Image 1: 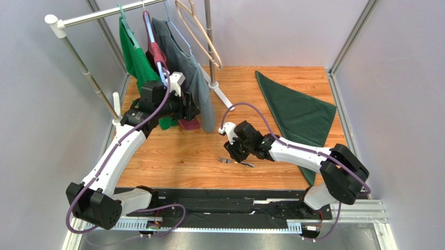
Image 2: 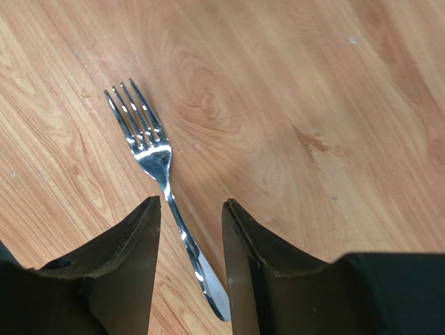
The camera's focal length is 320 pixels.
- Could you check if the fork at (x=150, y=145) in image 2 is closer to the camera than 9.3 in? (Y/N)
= Y
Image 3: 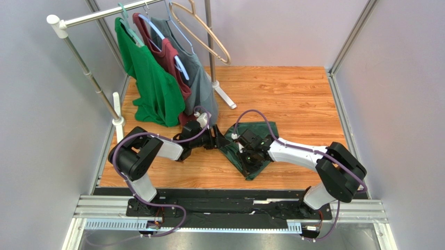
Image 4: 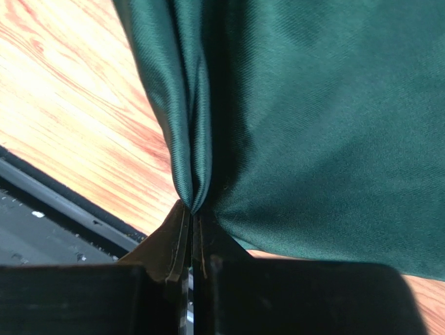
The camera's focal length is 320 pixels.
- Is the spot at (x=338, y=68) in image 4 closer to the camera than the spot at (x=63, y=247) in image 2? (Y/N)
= Y
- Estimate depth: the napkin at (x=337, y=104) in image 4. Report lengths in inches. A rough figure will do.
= 5
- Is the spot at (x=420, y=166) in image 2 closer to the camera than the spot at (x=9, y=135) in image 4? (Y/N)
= N
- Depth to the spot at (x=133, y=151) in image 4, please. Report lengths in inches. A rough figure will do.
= 6
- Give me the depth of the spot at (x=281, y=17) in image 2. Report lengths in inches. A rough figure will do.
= 7
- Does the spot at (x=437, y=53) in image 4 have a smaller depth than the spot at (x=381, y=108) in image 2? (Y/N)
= Y
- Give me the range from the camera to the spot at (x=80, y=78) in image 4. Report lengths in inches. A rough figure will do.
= 5
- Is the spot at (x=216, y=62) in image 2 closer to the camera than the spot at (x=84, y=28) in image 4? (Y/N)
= N
